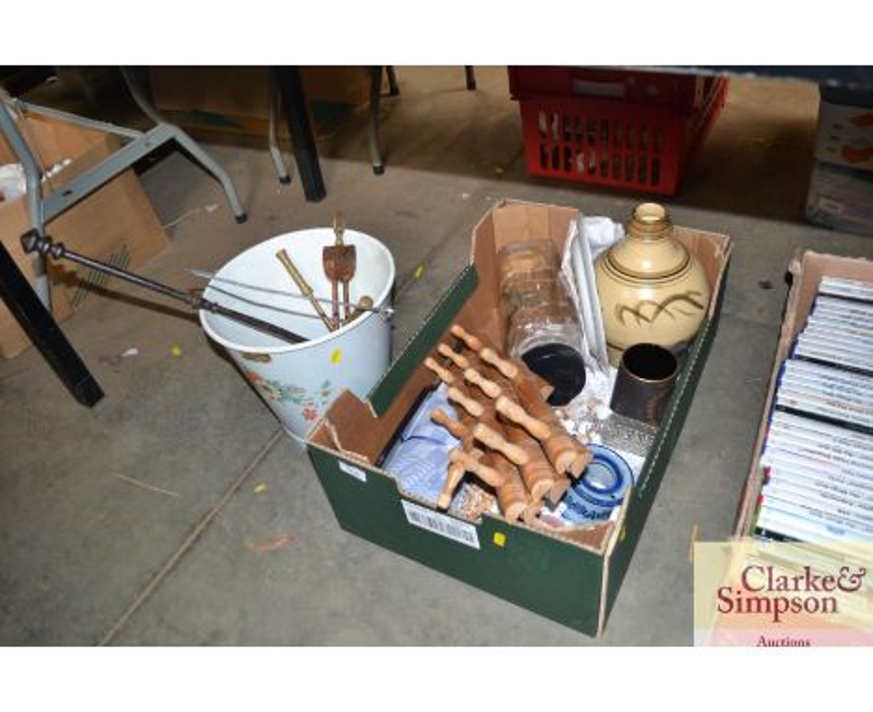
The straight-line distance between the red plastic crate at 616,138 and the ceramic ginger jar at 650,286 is 2.1 ft.
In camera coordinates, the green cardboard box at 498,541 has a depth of 4.1 ft.
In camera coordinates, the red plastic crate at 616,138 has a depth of 6.6 ft.
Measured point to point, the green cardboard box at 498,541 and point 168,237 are 4.1 ft apart.
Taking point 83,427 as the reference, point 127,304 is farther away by 0.9 ft.
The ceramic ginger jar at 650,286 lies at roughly 4.8 ft from the camera.
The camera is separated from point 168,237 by 7.1 ft.
